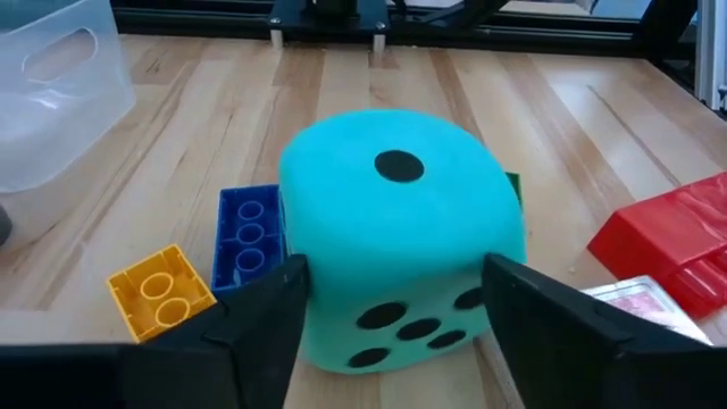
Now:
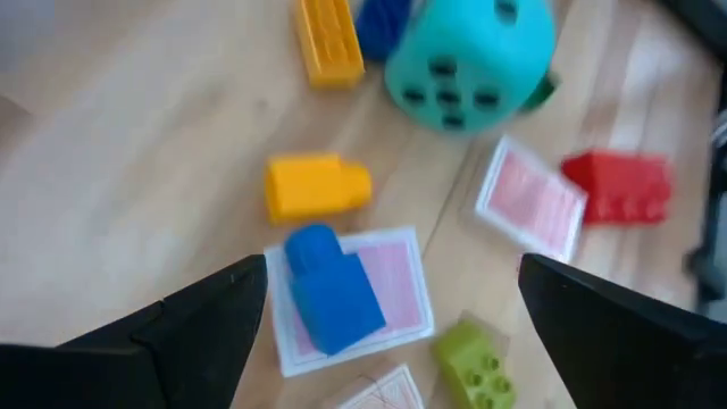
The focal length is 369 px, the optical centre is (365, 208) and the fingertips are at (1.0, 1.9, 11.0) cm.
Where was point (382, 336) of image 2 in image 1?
out of view
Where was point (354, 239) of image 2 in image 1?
out of view
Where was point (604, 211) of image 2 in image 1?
[708, 280]
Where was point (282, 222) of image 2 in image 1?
out of view
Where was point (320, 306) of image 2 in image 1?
out of view
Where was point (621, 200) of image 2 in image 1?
[713, 249]
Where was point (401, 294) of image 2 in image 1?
out of view
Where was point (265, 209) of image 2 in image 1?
out of view
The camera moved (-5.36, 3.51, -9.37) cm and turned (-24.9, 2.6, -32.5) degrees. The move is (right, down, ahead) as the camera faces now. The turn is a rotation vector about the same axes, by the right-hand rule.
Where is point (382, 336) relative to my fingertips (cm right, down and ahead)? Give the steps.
Same point in image 1: out of view, so can't triangulate
Estimated depth ~ 20.3 cm
Right of the camera = (x - centre x) * depth / focal length = (382 - 365) * 20.3 / 369 = 0.9 cm
Down from the camera = (y - centre y) * depth / focal length = (336 - 208) * 20.3 / 369 = 7.0 cm
Offset = (right, down, depth) - fingertips = (0.9, 7.0, 20.3) - (1.0, 1.9, 11.0) = (-0.1, 5.1, 9.3) cm
If I closed now, would that point be between the fingertips? no
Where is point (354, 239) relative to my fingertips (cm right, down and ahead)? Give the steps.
Same point in image 1: out of view, so can't triangulate
Estimated depth ~ 20.8 cm
Right of the camera = (x - centre x) * depth / focal length = (354 - 365) * 20.8 / 369 = -0.6 cm
Down from the camera = (y - centre y) * depth / focal length = (239 - 208) * 20.8 / 369 = 1.7 cm
Offset = (right, down, depth) - fingertips = (-0.6, 1.7, 20.8) - (1.0, 1.9, 11.0) = (-1.6, -0.2, 9.8) cm
If I closed now, would that point be between the fingertips? no
